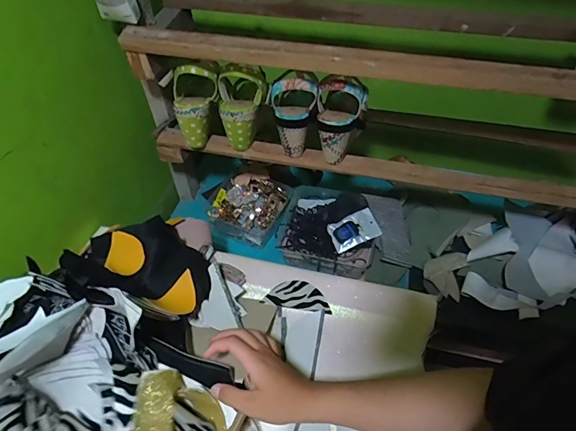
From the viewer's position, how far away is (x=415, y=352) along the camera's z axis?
23.58 inches

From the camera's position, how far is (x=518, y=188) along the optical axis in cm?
64.5

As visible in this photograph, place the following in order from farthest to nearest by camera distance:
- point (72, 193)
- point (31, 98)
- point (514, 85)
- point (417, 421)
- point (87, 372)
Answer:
point (72, 193) > point (31, 98) > point (514, 85) > point (87, 372) > point (417, 421)

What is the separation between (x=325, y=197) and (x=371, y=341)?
0.389 m

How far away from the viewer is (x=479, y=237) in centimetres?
84.8

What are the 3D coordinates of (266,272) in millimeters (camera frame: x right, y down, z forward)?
(-37, 98, 679)

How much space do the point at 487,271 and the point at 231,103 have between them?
1.970 feet

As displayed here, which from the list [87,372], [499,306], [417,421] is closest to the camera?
[417,421]

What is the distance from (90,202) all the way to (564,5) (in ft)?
2.733

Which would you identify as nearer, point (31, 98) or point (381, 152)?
point (31, 98)

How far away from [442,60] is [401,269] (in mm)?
432

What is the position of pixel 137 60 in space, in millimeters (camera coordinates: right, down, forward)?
(-239, -247, 628)

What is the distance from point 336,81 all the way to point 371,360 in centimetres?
42.7

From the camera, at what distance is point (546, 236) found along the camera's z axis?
76.8cm

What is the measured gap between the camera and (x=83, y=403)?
0.450 m

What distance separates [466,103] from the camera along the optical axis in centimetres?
71.3

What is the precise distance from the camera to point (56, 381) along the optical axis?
0.441 meters

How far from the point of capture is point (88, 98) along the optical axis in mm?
669

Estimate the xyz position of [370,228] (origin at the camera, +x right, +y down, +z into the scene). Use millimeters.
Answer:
(171, 26, 816)

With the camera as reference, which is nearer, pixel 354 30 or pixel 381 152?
pixel 354 30

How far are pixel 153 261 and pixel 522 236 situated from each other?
2.236 ft

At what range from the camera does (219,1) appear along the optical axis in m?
0.685

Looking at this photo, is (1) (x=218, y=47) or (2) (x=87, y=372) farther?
(1) (x=218, y=47)
